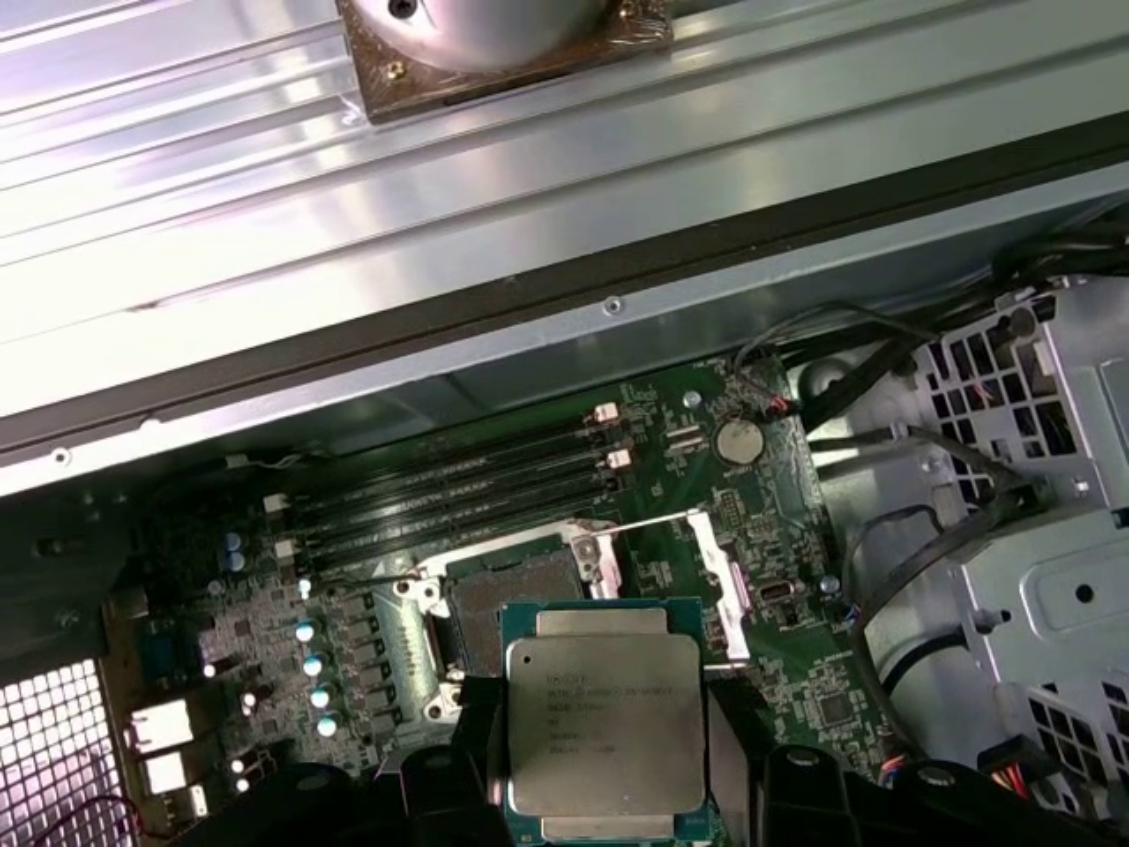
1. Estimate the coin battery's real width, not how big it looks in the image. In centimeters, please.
2.1 centimeters
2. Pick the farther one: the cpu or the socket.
the socket
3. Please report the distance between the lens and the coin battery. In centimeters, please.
30.7 centimeters
